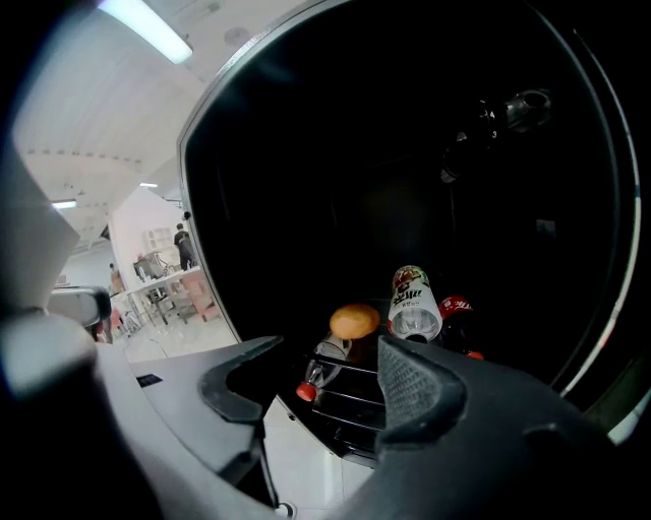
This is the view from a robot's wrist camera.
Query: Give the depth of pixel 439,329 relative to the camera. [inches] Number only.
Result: 7.8
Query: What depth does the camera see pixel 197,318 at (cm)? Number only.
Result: 214.8
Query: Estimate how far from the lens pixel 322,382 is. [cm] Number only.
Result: 26.5
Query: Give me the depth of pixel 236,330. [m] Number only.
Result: 0.184
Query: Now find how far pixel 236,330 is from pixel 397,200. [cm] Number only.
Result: 40.1
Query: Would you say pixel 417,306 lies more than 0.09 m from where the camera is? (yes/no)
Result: Yes.
